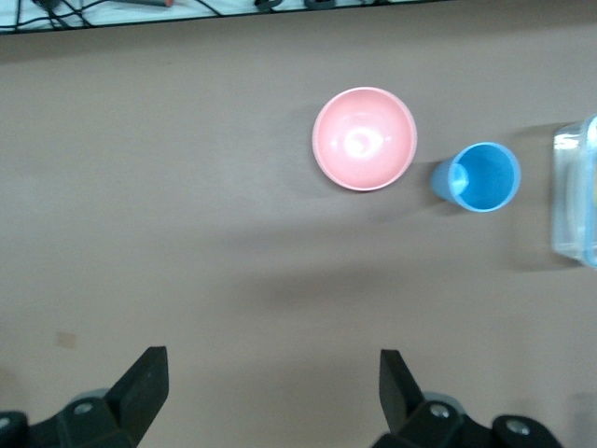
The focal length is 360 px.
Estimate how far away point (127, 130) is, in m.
0.53
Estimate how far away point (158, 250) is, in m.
0.55
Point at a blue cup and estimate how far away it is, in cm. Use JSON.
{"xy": [484, 176], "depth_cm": 49.3}
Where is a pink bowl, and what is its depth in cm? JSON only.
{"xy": [365, 139], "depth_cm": 52.4}
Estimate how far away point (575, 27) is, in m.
0.52
